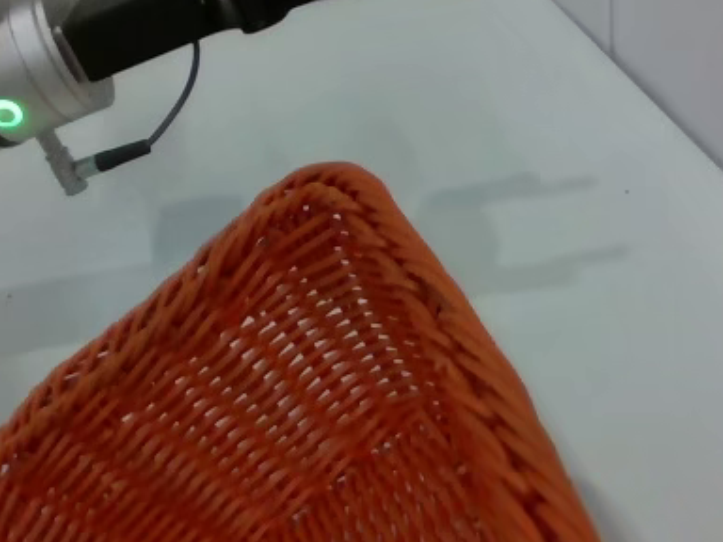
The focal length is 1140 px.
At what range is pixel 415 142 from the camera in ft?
2.261

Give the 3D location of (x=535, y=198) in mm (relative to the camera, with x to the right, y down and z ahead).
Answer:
(94, -39, 618)

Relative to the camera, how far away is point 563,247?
1.895ft

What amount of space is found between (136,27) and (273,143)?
0.829ft

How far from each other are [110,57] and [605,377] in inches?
9.86

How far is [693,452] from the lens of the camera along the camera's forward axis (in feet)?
1.493

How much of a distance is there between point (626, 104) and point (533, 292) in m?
0.177

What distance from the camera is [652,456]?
45.8cm

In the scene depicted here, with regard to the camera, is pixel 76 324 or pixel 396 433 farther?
pixel 76 324

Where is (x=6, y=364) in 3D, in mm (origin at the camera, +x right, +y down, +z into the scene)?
(-184, 49, 593)

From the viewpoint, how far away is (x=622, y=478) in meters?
0.451

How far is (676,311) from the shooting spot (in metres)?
0.522

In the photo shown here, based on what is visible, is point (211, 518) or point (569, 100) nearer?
point (211, 518)

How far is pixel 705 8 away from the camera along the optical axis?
0.567m

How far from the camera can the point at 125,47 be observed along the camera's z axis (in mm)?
475

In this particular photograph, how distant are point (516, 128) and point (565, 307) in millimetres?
172

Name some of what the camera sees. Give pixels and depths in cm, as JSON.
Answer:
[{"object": "basket", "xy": [304, 510], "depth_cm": 47.1}]

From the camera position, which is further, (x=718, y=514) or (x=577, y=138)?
(x=577, y=138)
